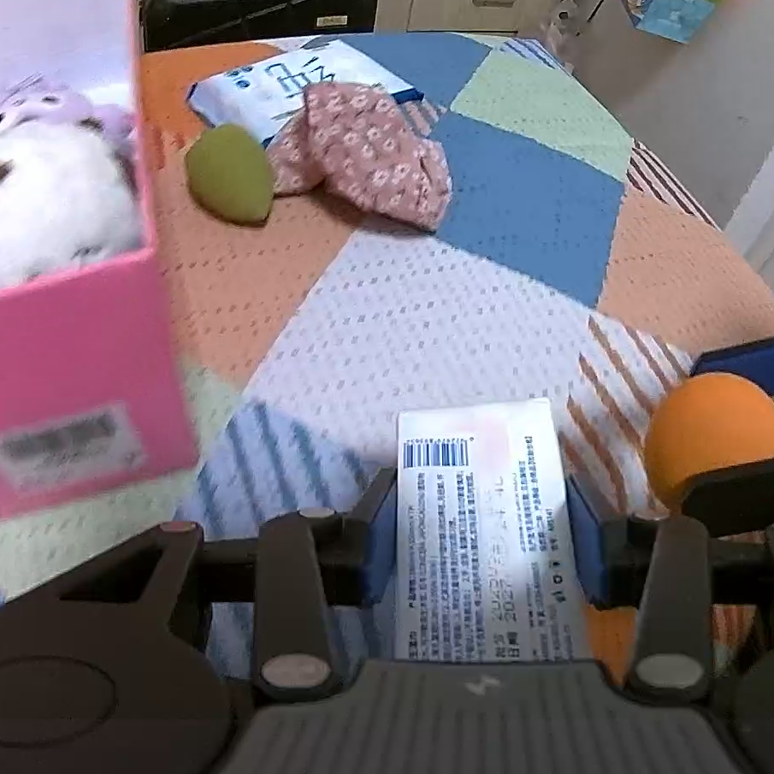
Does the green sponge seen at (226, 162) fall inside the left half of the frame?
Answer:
Yes.
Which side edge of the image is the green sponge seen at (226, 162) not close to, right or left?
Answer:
Right.
